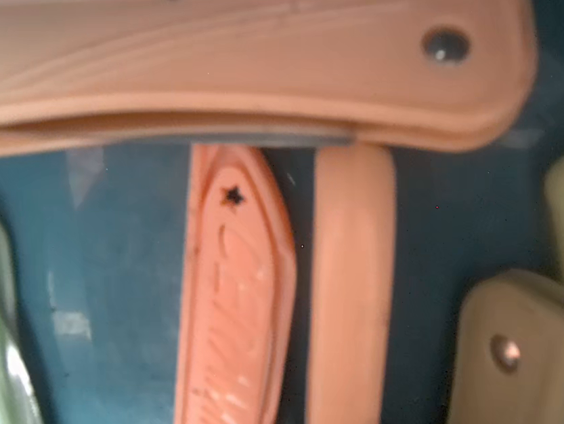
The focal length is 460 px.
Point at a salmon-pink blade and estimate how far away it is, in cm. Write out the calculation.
Pixel: (235, 335)
Edge pixels: (177, 377), (282, 384)
Apparent size = √((282 − 177)² + (384 − 377)²) = 105 px
Actual size ≈ 2.0 cm
Depth = focal length × actual size ÷ apparent size = 460 × 2.0 ÷ 105 = 8.8 cm
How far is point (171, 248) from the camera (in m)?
0.085
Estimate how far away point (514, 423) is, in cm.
7.4
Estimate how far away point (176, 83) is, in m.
0.060
